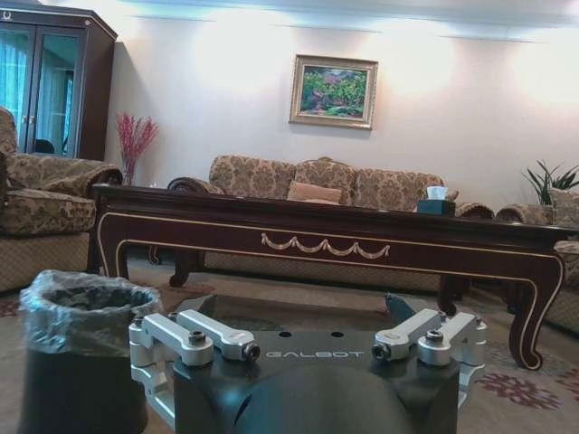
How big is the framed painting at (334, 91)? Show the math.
Physical span ~ 77.8 cm
Edges: (293, 88), (374, 95)
Span in pixels = sqrt((374 - 293)**2 + (95 - 88)**2) = 81 px
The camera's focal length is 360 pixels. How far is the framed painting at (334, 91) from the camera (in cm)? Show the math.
Depth = focal length * physical span / span in pixels = 360 * 77.8 / 81 = 345.8 cm
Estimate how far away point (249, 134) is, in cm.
343.6
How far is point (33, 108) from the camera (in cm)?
313.5
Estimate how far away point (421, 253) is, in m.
1.25
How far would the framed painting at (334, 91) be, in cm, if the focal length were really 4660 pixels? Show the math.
Depth = focal length * physical span / span in pixels = 4660 * 77.8 / 81 = 4475.9 cm
